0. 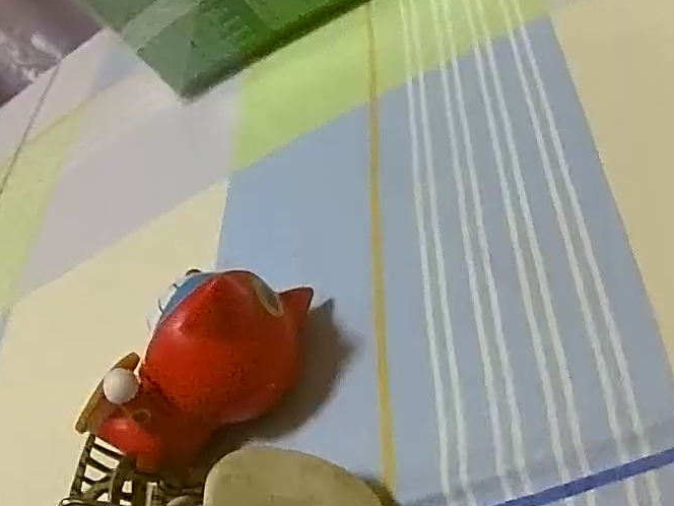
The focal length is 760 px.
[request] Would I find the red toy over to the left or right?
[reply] left
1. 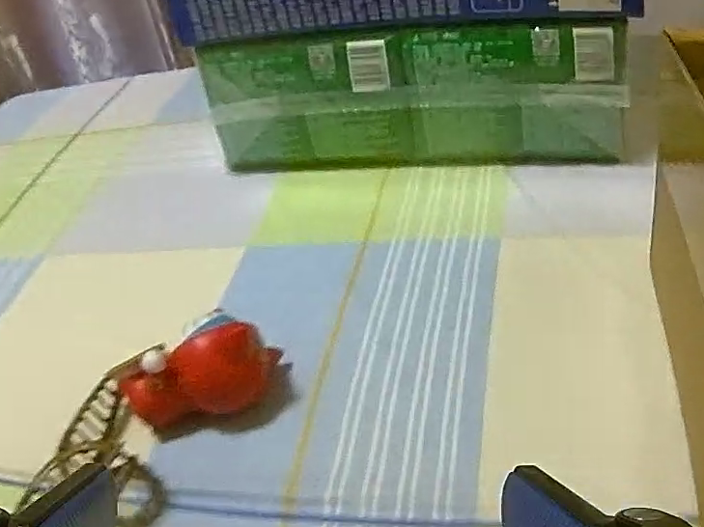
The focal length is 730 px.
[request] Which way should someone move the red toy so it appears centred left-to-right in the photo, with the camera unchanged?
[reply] right
